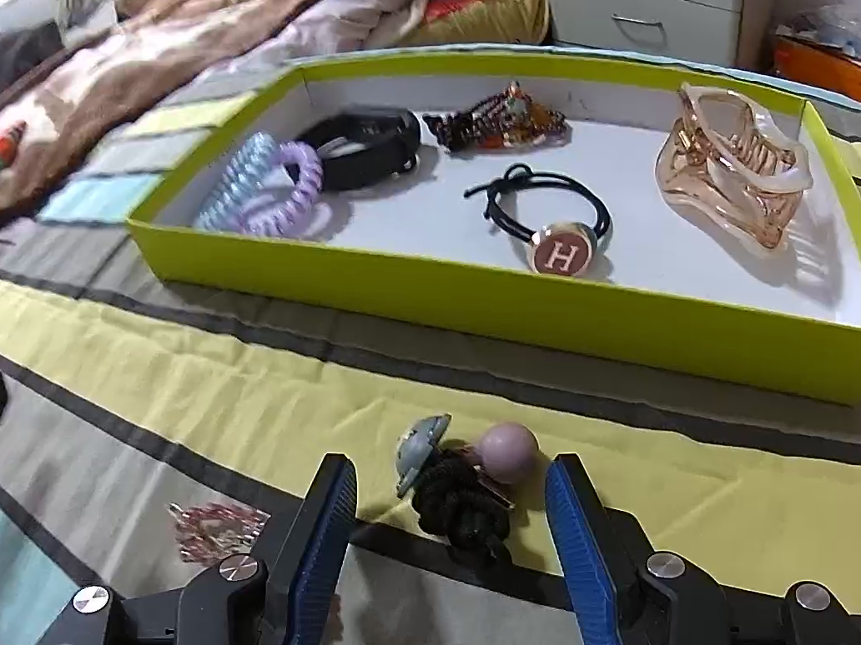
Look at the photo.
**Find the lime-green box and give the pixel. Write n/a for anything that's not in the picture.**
518,315

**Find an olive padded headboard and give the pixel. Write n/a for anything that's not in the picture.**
n/a

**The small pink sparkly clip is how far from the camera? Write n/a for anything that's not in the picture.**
Around 0.125 metres

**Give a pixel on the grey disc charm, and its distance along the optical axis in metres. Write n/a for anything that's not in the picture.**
420,448, 0.115 metres

